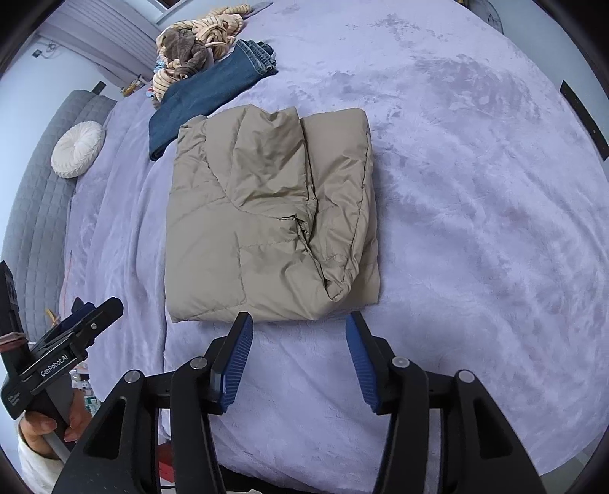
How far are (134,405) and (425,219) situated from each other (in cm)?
30.4

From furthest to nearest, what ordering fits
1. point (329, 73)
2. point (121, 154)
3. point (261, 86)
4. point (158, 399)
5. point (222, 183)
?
point (121, 154), point (261, 86), point (329, 73), point (222, 183), point (158, 399)

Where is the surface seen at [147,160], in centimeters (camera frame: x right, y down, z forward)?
(-45.0, -29.9, 54.9)

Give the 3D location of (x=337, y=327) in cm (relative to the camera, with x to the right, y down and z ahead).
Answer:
(4.5, 7.9, 26.3)

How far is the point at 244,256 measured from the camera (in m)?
0.213

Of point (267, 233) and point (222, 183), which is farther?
point (222, 183)

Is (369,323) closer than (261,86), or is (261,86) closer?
(369,323)

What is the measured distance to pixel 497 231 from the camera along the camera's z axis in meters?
0.208

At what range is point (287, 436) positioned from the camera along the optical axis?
0.250 metres

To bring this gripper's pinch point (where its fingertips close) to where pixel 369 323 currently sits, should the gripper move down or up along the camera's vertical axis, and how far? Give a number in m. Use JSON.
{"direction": "down", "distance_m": 0.035}

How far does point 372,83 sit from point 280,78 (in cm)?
22.2

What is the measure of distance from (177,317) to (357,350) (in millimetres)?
256

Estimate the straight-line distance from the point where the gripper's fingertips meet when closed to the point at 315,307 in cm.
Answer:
3.9

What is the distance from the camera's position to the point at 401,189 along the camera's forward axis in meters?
0.270

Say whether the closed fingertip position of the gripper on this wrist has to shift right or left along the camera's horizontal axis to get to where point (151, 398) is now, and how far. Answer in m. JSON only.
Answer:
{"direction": "left", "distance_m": 0.055}

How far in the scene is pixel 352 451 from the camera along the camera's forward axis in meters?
0.215

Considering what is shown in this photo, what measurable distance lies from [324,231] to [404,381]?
0.164 meters

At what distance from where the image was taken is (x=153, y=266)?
427 millimetres

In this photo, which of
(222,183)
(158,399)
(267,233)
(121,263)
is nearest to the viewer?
(158,399)

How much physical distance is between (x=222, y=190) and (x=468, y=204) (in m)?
0.299

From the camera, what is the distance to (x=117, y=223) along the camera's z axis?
21.43 inches

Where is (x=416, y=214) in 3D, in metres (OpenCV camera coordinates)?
(0.146, -0.056, 0.257)

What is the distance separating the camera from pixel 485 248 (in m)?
0.211

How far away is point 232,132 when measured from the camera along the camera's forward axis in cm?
23.6

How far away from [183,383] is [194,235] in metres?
0.212

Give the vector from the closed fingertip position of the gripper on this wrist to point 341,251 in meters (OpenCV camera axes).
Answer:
(0.035, -0.044, 0.063)

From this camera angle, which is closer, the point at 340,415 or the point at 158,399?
the point at 158,399
